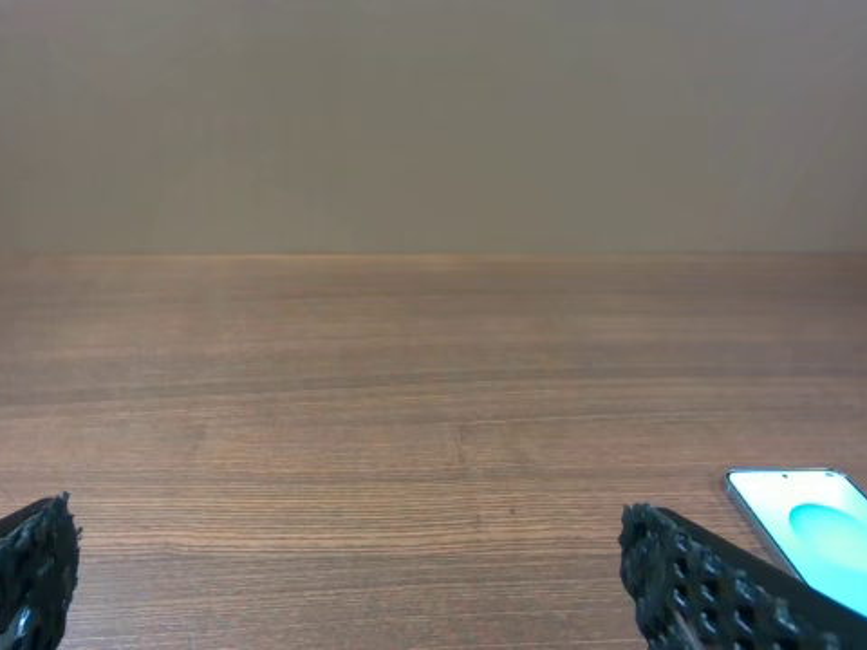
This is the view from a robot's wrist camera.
Is the phone still farther away than 40 centimetres along the line the tool tip is pointing?
No.

Is the phone leftwards compared to the claw?
No.

In the robot's wrist image, does the tool tip move up or down to aim at the phone?
Down.

